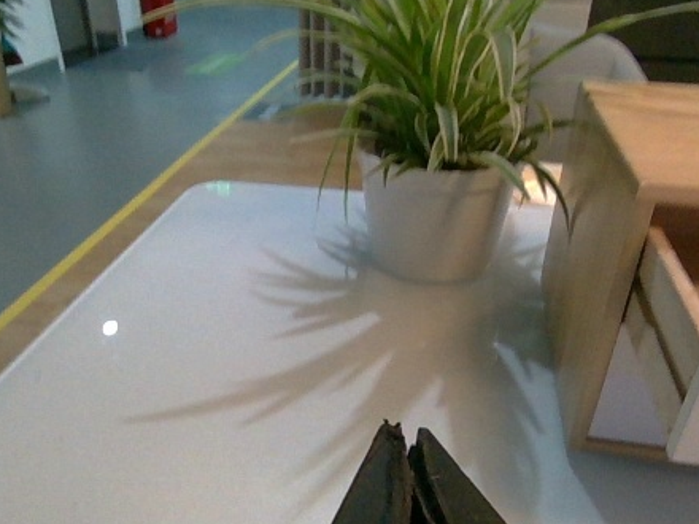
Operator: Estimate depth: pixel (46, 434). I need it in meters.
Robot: Estimated at 0.472 m.
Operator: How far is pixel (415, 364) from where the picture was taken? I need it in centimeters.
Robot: I'd say 55.5 cm.
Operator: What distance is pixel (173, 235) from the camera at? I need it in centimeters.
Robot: Its depth is about 77.0 cm.
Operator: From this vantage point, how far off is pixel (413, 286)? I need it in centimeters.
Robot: About 67.1 cm.
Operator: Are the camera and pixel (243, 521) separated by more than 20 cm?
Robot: yes
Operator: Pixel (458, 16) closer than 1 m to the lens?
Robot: yes
